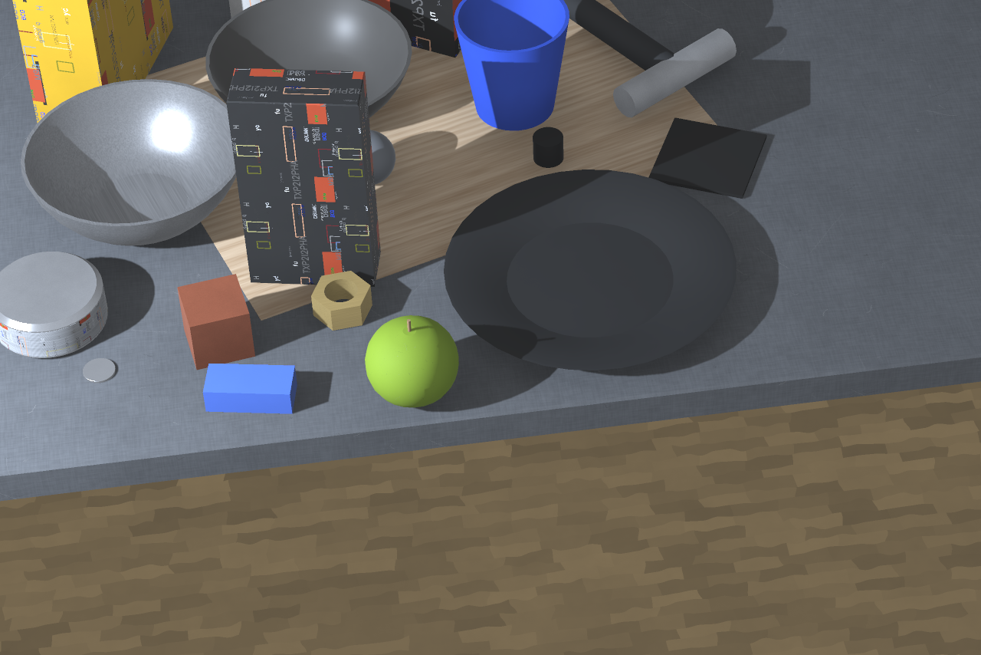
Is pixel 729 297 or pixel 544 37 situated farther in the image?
pixel 544 37

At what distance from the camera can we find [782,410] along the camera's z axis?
9.567ft

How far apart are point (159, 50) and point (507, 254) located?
0.388 m

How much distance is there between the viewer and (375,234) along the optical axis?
1967 mm

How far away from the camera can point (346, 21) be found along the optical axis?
2155 millimetres

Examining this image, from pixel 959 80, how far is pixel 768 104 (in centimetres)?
15.7

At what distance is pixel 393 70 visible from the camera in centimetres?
211.7

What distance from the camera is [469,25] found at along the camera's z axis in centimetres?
208.7

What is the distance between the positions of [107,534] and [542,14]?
0.974 metres

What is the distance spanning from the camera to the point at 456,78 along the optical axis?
2.148 metres

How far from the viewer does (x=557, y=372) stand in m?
1.907

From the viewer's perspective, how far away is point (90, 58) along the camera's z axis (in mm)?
2050

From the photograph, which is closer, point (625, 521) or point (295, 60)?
point (295, 60)

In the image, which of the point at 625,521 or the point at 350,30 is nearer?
the point at 350,30

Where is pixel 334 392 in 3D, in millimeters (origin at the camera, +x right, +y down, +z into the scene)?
(-112, 47, 1901)

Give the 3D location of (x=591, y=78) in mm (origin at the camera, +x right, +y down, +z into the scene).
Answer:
(82, -201, 2142)

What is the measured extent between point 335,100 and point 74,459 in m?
0.312

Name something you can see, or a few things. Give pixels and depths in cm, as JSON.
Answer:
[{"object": "cup", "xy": [513, 57], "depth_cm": 203.1}, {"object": "cap", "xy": [548, 147], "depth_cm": 205.1}]
